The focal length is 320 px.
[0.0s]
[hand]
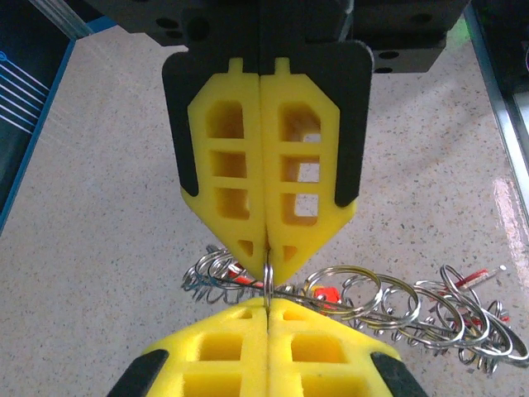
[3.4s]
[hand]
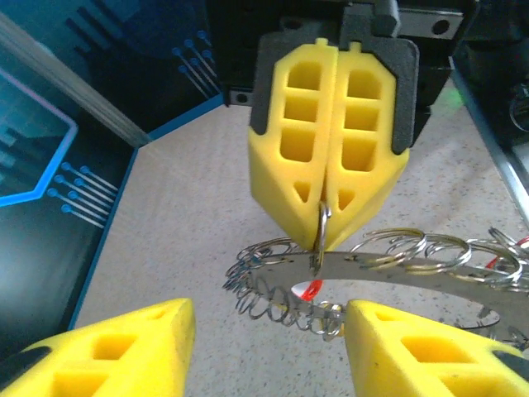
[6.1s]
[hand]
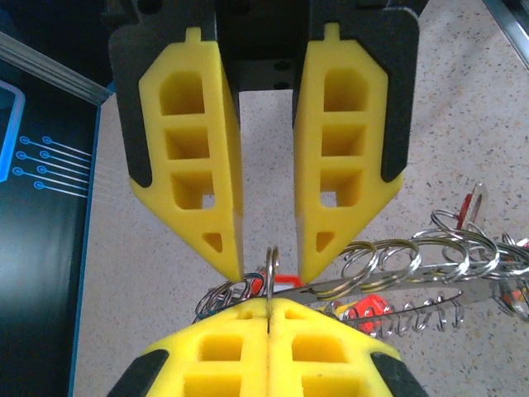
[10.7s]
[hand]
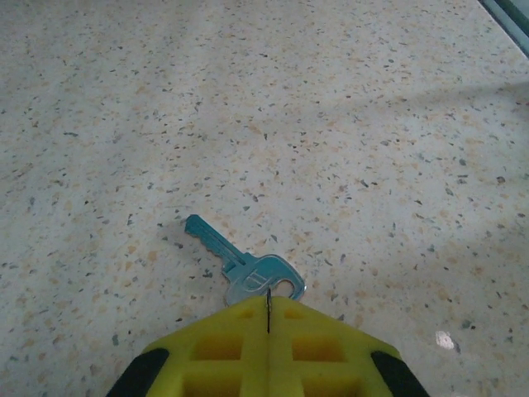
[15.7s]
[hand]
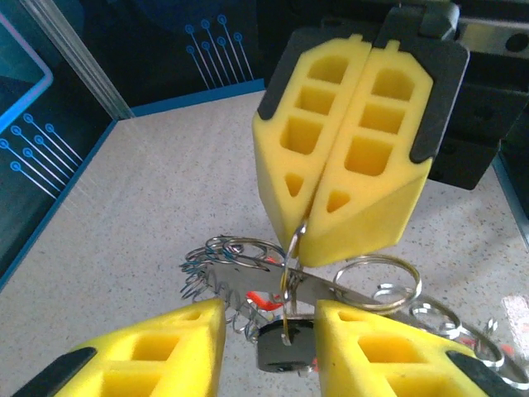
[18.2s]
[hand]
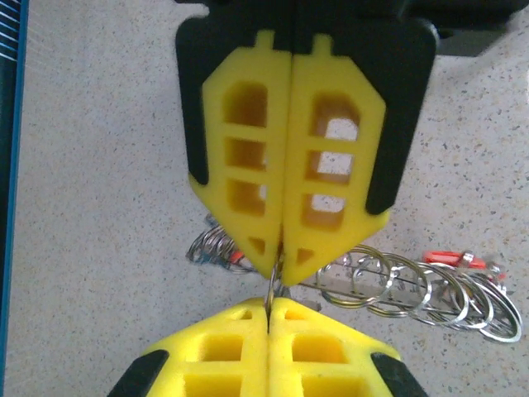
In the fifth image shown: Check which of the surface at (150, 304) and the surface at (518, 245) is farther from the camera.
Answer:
The surface at (150, 304)
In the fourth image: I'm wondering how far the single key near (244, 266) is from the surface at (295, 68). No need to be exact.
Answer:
5 in
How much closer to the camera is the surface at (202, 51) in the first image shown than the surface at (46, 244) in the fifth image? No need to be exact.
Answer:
18 in
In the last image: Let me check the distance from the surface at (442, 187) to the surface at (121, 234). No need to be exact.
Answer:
14 in
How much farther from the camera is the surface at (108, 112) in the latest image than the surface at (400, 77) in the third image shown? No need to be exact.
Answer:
14 in
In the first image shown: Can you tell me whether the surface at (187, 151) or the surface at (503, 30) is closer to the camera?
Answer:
The surface at (187, 151)
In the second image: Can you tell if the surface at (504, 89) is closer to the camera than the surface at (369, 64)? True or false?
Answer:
False
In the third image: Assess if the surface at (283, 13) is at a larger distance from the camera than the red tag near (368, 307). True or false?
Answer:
False
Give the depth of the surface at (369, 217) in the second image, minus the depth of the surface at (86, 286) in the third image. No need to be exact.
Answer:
-19 in
